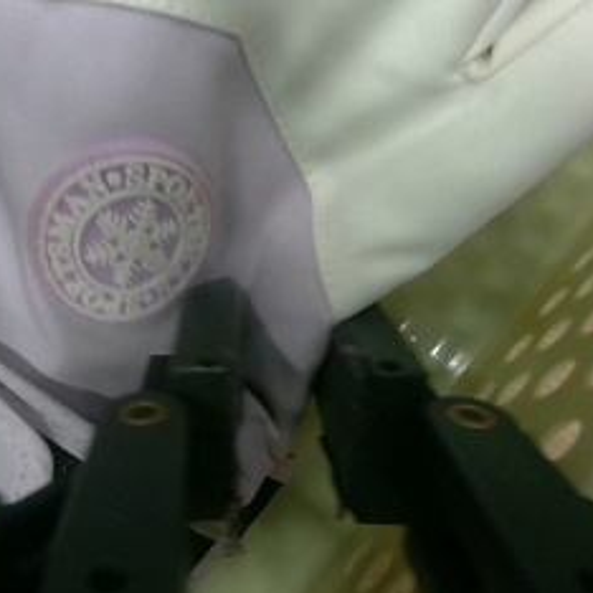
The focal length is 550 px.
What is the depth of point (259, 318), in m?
0.10
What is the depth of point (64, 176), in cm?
8.2
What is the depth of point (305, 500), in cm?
13.3
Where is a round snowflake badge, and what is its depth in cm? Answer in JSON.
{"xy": [120, 216], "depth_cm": 8.7}
